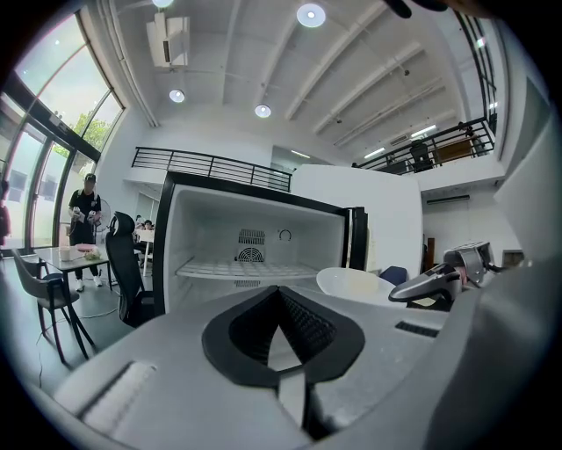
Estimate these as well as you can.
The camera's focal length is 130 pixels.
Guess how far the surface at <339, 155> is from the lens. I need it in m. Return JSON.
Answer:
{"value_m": 5.680}
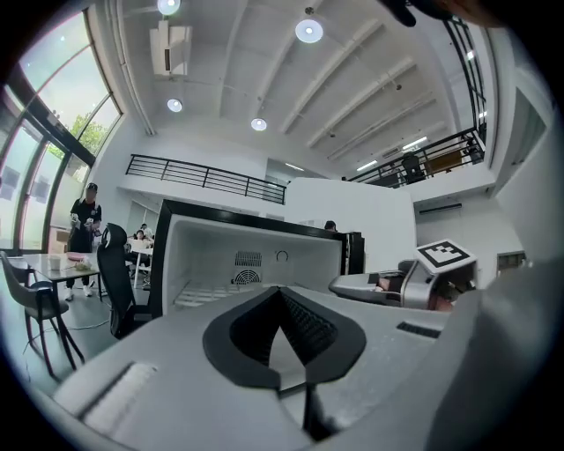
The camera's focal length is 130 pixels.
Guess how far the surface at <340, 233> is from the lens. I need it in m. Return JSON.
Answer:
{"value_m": 0.334}
